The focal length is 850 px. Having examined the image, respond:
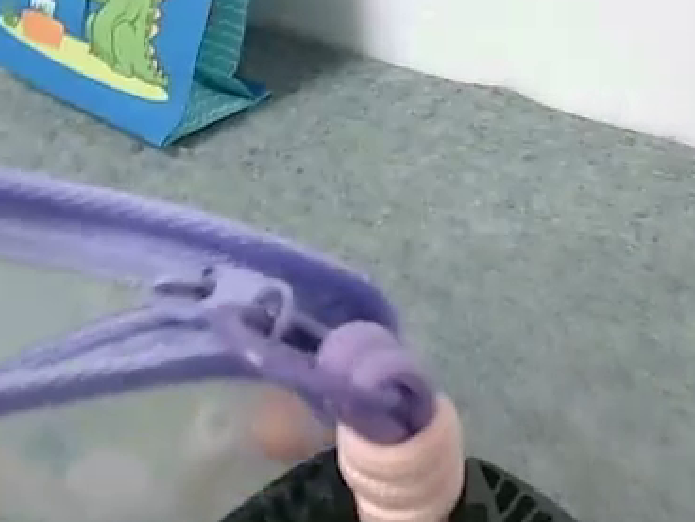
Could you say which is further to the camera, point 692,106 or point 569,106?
point 569,106

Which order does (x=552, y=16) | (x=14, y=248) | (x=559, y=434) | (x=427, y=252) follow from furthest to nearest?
(x=552, y=16)
(x=427, y=252)
(x=559, y=434)
(x=14, y=248)

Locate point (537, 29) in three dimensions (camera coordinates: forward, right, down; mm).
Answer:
(485, 108, -132)

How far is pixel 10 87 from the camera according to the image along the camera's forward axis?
23.93 inches

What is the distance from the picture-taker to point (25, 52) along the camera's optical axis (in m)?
0.585

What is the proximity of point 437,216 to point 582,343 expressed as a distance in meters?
0.114

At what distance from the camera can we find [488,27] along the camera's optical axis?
19.93 inches

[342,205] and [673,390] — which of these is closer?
[673,390]

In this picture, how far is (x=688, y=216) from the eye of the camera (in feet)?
1.347

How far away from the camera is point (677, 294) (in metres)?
0.370

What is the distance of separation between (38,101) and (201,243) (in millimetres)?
501

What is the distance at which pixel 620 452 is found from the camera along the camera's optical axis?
1.021 ft

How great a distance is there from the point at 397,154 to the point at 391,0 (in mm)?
116

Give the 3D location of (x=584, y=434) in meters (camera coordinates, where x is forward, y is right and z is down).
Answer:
(0.320, 0.092, 0.067)

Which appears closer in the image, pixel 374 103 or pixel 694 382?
pixel 694 382

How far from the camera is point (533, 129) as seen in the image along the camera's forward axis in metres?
0.488

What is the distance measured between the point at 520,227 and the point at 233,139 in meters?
0.189

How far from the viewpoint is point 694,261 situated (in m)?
0.385

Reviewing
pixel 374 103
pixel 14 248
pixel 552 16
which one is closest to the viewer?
pixel 14 248

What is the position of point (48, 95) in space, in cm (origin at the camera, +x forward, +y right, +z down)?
(59.4, -19.2, -10.6)

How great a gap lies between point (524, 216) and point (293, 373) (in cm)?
32.8

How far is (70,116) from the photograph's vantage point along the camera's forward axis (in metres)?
0.568

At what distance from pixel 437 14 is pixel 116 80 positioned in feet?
0.640
